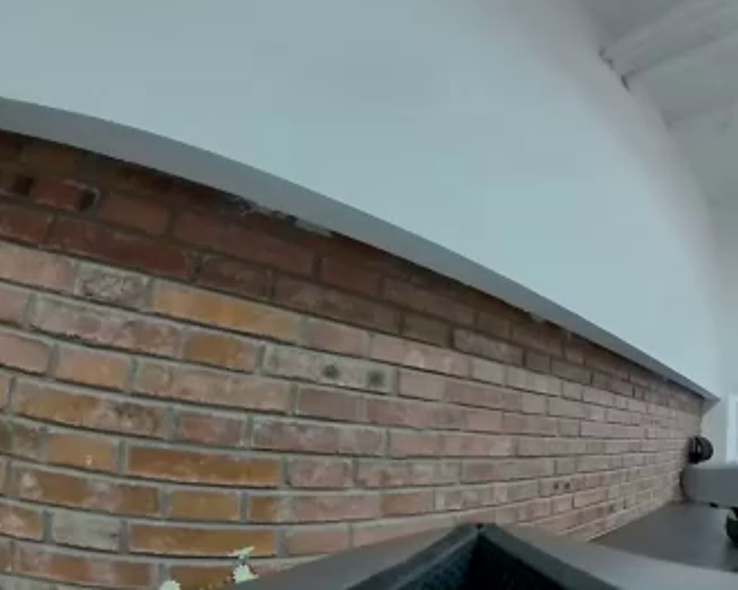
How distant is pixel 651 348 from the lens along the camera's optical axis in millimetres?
875

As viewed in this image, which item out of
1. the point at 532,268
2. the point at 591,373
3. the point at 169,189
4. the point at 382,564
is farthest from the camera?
the point at 591,373

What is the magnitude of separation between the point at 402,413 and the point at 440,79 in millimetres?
666

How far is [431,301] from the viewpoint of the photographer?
0.693 m

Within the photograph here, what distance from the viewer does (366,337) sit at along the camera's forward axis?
2.032 ft

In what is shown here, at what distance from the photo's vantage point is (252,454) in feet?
1.630

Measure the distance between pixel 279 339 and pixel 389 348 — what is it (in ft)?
0.649

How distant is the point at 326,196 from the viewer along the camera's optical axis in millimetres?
492

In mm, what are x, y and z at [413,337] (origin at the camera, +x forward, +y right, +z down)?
(659, 86, 82)

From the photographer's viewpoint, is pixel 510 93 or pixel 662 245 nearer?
pixel 510 93

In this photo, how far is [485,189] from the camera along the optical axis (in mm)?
633

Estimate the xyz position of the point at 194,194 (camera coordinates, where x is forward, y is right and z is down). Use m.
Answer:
(0.550, -0.282, -0.165)

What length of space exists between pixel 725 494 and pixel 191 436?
23.87 inches

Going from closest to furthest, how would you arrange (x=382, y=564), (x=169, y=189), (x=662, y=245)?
(x=382, y=564) → (x=169, y=189) → (x=662, y=245)

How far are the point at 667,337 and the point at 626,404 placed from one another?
0.319 meters

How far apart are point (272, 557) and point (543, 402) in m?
0.727

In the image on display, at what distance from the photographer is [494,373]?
725 mm

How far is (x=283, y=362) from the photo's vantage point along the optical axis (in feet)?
1.810

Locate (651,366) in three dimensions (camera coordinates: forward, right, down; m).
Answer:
(0.980, 1.069, 0.242)

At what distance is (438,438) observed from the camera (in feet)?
2.068

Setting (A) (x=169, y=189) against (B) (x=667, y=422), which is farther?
(B) (x=667, y=422)

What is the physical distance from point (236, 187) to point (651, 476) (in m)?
1.765
